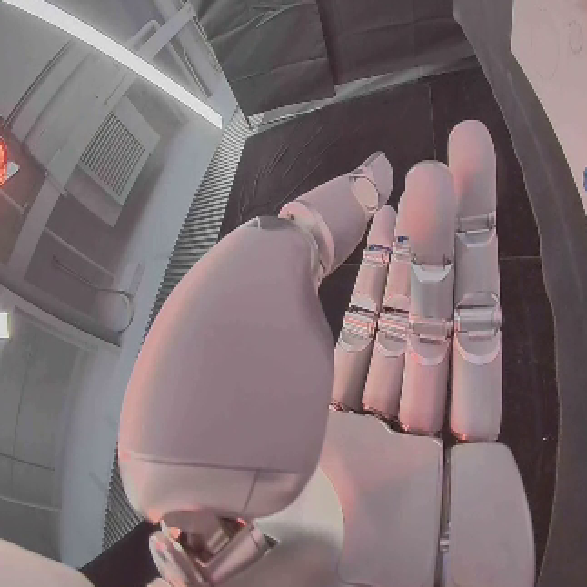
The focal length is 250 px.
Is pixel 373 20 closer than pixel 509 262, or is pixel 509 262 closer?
pixel 509 262

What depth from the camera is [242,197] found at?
3.982 ft

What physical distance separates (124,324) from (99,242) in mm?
573

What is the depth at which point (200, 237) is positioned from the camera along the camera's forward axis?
1.289 meters

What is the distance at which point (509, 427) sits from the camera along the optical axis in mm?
450

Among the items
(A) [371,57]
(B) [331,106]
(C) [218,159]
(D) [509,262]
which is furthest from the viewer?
(C) [218,159]

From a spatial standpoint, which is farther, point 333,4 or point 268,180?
point 268,180

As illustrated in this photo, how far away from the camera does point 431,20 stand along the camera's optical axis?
26.02 inches

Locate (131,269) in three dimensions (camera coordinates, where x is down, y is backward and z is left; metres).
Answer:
(-0.111, -1.507, 1.125)

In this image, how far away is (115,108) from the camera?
1362 mm

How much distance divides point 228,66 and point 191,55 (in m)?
1.367

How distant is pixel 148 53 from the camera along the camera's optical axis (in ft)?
4.196

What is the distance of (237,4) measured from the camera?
2.492ft

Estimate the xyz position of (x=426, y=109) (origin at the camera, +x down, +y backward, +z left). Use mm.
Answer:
(-609, -810, -548)

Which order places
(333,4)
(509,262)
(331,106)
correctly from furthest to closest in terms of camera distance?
1. (331,106)
2. (333,4)
3. (509,262)

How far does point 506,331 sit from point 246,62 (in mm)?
1428

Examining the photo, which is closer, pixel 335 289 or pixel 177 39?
pixel 335 289

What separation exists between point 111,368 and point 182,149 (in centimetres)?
155.0

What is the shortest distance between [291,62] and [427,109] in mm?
677

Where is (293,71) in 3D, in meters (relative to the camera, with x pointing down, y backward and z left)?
(-0.895, -1.041, 0.015)

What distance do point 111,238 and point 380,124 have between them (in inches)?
72.96

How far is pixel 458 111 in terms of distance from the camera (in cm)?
73.0

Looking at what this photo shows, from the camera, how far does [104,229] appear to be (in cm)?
148.4
